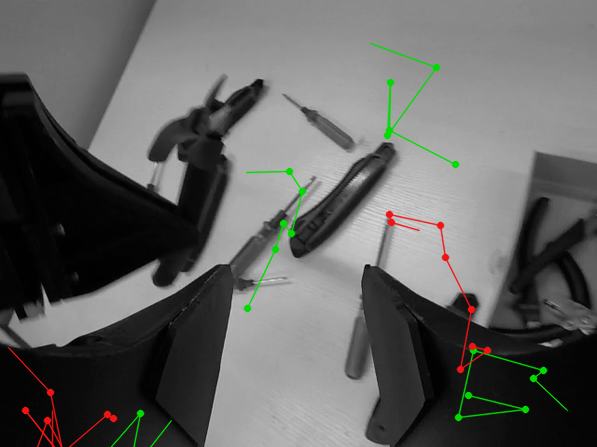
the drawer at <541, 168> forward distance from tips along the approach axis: 15.7 cm
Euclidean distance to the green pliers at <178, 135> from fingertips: 16.5 cm
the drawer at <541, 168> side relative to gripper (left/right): Right
